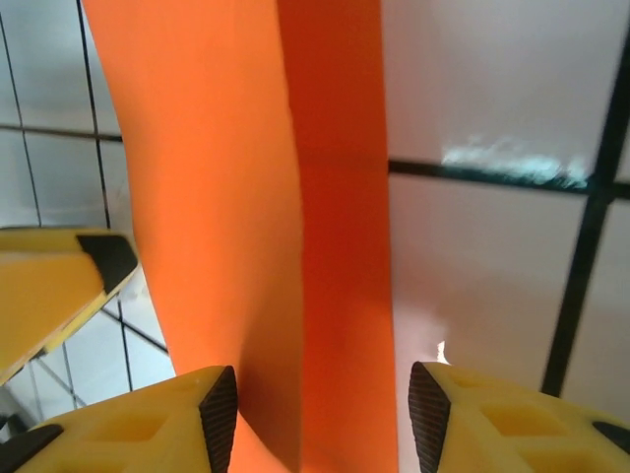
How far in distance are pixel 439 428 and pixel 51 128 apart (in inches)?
9.60

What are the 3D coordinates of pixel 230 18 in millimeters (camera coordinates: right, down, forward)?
(-24, -64, 112)

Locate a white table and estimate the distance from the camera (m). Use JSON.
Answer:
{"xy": [482, 315], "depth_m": 0.091}

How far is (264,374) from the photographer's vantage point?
0.353 feet

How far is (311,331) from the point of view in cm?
12.2

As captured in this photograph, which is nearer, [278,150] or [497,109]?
[497,109]

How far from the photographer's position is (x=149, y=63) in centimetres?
13.9

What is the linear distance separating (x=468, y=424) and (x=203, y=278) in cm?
10.6

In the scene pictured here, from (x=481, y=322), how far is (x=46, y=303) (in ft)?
0.411

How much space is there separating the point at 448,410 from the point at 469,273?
34 mm

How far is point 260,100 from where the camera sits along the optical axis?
11.3 centimetres

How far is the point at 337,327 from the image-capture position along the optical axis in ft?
0.383

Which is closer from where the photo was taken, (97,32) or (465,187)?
(465,187)

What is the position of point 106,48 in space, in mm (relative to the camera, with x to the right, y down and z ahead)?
(-85, -79, 158)

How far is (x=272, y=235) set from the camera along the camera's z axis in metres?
0.120

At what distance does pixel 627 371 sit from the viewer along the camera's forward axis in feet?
0.249

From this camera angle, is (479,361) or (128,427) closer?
(128,427)

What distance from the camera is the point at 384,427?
11.6 cm
